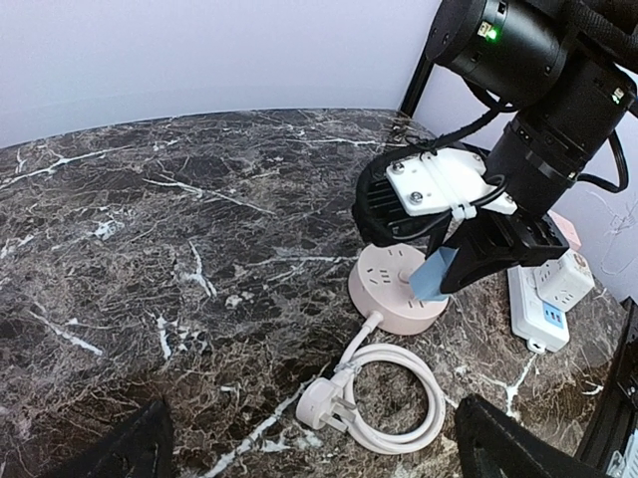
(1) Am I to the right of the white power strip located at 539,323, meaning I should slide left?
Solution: No.
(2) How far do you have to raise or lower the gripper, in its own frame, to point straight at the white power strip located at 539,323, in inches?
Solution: Down by 5.2 inches.
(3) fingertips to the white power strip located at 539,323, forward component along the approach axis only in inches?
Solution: 7.7 inches.
